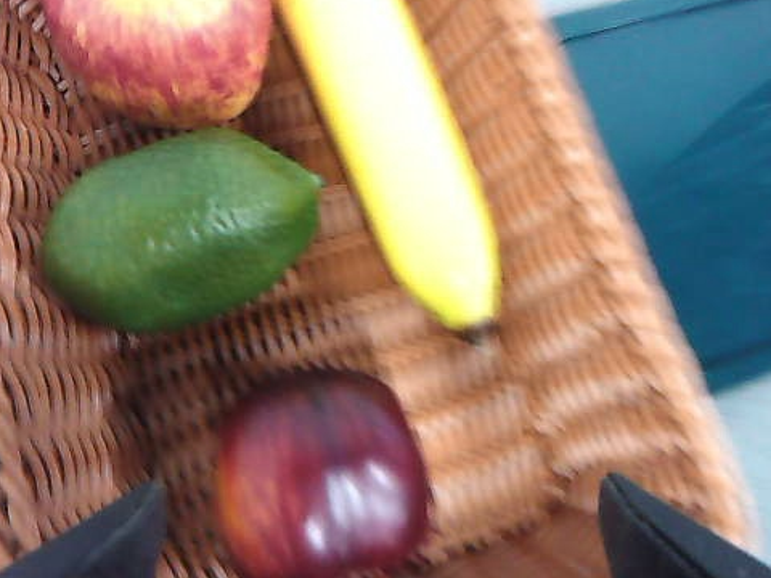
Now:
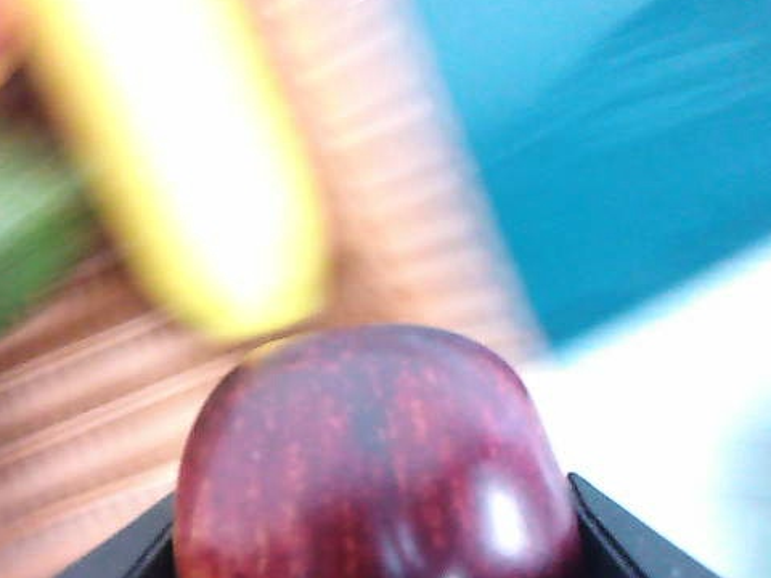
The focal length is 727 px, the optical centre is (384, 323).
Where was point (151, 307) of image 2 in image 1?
[400, 283]
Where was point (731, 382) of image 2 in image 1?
out of view
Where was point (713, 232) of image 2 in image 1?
out of view
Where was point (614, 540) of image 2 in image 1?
on the gripper
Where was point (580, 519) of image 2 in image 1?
on the gripper
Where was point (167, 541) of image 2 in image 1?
on the gripper
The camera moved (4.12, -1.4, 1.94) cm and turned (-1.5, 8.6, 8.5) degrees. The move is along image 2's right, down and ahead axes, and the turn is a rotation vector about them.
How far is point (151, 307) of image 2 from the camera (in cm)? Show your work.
In image 1: (400, 283)
Lens distortion: small
Corrected for the turn = (400, 283) rotated by (1.5, -8.6, -8.5) degrees = (283, 270)
Shift in x = 283 - 151 = 132 px
Pixels from centre = 283 - 384 = -101 px
Depth = (focal length * move right - pixels from centre * move ahead) / shift = (727 * 4.12 - (-101) * 1.94) / 132 = (2995.24 - (-195.94)) / 132 = 3191.18 / 132 = 24.2 cm
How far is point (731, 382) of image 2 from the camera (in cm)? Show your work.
In image 1: out of view, so can't triangulate
Depth by eye: about 29.6 cm
